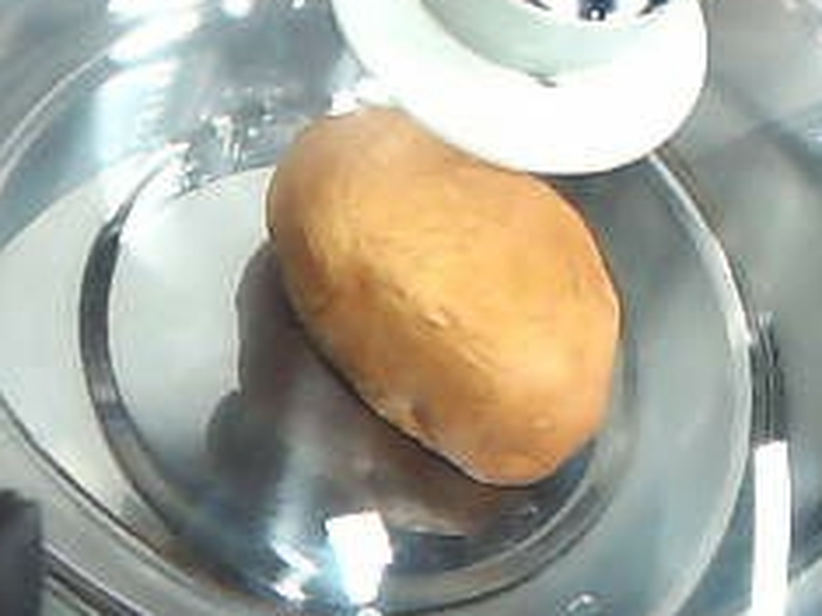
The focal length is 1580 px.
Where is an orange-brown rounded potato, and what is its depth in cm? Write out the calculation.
Position in the image: (449, 285)
Endpoints: (300, 136), (592, 428)
Span in the image = √((592 - 300)² + (428 - 136)²) = 413 px
Actual span ≈ 9.2 cm
Distance from the camera = focal length × actual span / span in the image = 1580 × 9.2 / 413 = 35.2 cm
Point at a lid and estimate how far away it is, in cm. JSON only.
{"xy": [75, 36], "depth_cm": 35.8}
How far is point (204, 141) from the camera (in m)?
0.401
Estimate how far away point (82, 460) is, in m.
0.345
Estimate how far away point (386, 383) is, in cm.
34.7
